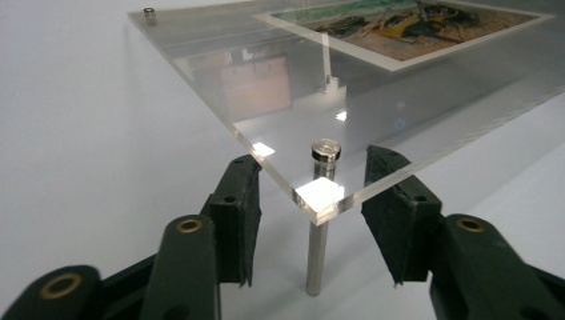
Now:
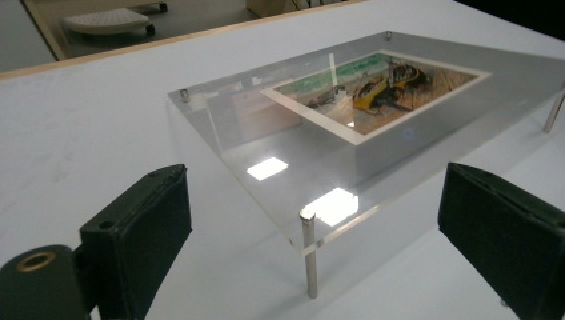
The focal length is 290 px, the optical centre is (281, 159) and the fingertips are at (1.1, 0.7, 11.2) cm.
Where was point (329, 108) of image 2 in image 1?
[347, 34]
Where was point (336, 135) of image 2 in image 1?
[360, 59]
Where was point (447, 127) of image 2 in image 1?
[512, 70]
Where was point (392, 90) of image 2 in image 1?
[428, 23]
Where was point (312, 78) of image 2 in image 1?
[320, 8]
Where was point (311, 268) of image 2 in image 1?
[316, 250]
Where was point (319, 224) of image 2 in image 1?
[343, 174]
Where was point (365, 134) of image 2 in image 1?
[403, 60]
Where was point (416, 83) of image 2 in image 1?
[458, 19]
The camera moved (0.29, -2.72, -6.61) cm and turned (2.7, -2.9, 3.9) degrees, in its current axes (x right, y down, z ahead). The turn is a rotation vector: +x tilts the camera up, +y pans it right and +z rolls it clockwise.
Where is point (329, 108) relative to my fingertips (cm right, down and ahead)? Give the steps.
In image 1: (347, 34)
Lens distortion: small
Corrected for the turn = (347, 34) rotated by (-2.7, 2.9, -3.9) degrees = (353, 44)
Parallax in y = 44 − 108 = -64 px
Pixels from centre = 44 − 159 = -115 px
Depth = (focal length × move down − pixels from centre × move ahead) / parallax = (290 × (-2.72) − (-115) × (-6.61)) / (-64) = (-788.8 − 760.15) / (-64) = -1548.95 / (-64) = 24.2 cm
Right of the camera = (x − centre x) × depth / focal length = (329 − 281) × 24.2 / 290 = 4.0 cm
Down from the camera = (y − centre y) × depth / focal length = (108 − 159) × 24.2 / 290 = -4.3 cm
From the fingertips = (right, down, depth) − fingertips = (4.0, -4.3, 24.2) − (1.1, 0.7, 11.2) = (2.9, -5.0, 13.0) cm
Is that point where the fingertips would close? no
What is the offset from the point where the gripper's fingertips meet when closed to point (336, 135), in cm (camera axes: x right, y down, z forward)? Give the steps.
In image 1: (360, 59)
Lens distortion: small
Corrected for the turn = (360, 59) rotated by (-2.7, 2.9, -3.9) degrees = (368, 67)
Parallax in y = 67 − 135 = -68 px
Pixels from centre = 67 − 159 = -92 px
Depth = (focal length × move down − pixels from centre × move ahead) / parallax = (290 × (-2.72) − (-92) × (-6.61)) / (-68) = (-788.8 − 608.12) / (-68) = -1396.92 / (-68) = 20.5 cm
Right of the camera = (x − centre x) × depth / focal length = (336 − 281) × 20.5 / 290 = 3.9 cm
Down from the camera = (y − centre y) × depth / focal length = (135 − 159) × 20.5 / 290 = -1.7 cm
From the fingertips = (right, down, depth) − fingertips = (3.9, -1.7, 20.5) − (1.1, 0.7, 11.2) = (2.8, -2.4, 9.3) cm
Is that point where the fingertips would close? no
